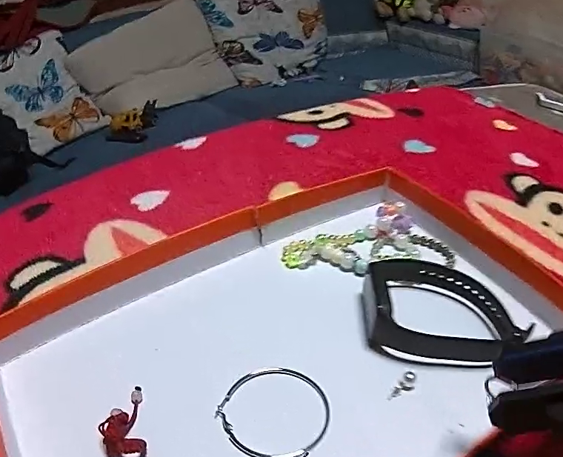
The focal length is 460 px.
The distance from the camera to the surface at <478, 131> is 489 mm.
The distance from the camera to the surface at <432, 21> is 2051 mm.
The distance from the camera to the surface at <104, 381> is 211 mm.
